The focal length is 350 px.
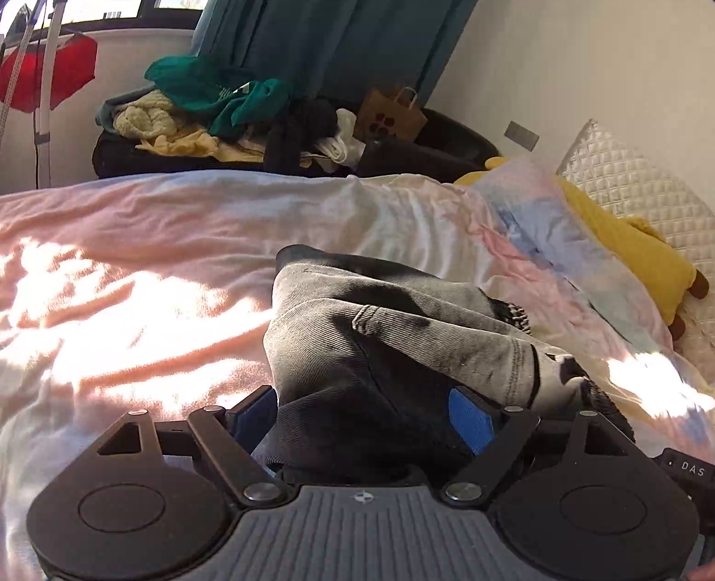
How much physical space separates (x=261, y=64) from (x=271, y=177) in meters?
1.13

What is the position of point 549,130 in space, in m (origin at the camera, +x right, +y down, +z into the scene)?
(0.826, -0.709, 1.222)

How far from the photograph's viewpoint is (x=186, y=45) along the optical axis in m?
1.06

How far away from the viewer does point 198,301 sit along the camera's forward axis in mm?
309

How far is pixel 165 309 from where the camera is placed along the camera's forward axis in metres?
0.29

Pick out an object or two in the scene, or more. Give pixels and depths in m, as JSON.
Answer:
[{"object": "bed", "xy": [129, 274], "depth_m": 0.298}]

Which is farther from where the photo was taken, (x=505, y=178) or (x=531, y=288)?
(x=505, y=178)

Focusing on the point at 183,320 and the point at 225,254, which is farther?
the point at 225,254

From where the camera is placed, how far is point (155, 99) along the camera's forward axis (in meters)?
0.95

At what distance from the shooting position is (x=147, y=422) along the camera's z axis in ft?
0.26

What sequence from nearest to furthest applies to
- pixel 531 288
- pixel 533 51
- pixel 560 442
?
1. pixel 560 442
2. pixel 531 288
3. pixel 533 51

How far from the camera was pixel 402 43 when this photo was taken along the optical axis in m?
1.45

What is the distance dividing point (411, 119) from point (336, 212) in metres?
1.19

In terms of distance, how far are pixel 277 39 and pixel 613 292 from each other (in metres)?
1.53

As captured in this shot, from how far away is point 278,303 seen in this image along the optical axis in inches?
10.07

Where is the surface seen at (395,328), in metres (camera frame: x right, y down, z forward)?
(0.025, 0.026, 0.233)

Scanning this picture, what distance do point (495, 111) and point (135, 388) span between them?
1773 millimetres

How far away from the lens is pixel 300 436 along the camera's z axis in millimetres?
170
